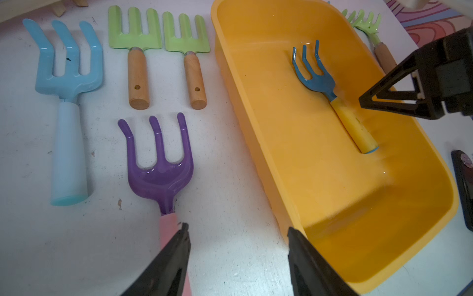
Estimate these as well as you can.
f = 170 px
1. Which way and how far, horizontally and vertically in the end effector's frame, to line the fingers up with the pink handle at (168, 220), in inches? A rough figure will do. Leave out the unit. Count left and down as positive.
(3, 2)
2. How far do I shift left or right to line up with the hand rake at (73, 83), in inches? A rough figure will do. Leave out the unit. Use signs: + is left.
8
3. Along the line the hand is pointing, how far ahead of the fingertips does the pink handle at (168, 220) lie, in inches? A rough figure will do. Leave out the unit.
2
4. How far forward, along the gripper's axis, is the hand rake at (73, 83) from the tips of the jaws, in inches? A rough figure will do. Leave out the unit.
6
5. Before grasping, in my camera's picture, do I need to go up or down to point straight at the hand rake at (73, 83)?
up
